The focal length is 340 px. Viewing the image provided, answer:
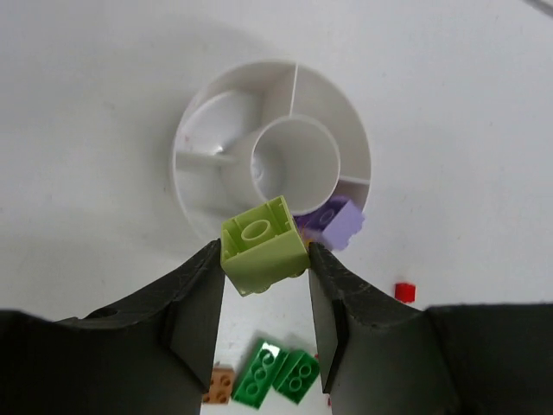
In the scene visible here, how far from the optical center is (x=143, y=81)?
28.7 centimetres

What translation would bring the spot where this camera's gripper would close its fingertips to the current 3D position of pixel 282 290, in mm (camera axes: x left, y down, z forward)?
(-9, 63, 196)

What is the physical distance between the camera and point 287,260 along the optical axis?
0.478 feet

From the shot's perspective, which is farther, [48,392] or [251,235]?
[251,235]

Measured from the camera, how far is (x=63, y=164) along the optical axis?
27.1 centimetres

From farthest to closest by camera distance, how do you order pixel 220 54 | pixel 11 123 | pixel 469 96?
pixel 469 96
pixel 220 54
pixel 11 123

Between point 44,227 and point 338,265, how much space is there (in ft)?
0.858

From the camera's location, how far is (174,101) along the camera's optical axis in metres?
0.297

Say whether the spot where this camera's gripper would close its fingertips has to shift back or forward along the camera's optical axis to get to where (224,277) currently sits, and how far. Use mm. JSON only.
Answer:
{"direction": "back", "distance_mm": 35}

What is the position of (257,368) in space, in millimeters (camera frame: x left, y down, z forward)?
(21, 154, 331)

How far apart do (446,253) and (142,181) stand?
0.360 metres

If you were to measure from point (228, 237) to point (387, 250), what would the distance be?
0.280m

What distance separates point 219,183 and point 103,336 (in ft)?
0.878

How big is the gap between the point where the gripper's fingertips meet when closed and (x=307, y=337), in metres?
0.063

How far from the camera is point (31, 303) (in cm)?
27.0

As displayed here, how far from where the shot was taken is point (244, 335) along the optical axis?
335 millimetres

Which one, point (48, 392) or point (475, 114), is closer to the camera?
point (48, 392)

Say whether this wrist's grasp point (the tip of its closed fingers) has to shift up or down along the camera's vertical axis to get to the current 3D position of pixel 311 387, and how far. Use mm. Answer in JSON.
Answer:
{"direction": "down", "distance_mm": 27}

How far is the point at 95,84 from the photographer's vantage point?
0.900 feet

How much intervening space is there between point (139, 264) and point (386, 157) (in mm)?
279

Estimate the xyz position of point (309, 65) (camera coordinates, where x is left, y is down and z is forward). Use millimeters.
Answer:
(-31, -148, 339)

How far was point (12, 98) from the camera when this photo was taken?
256 mm

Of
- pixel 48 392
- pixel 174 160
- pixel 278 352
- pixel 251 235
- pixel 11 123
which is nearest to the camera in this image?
pixel 48 392

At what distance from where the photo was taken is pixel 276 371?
335 mm

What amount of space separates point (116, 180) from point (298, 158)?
0.155 meters

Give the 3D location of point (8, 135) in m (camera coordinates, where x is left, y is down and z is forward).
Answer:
(0.208, -0.059, 0.257)

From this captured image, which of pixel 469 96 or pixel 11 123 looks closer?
pixel 11 123
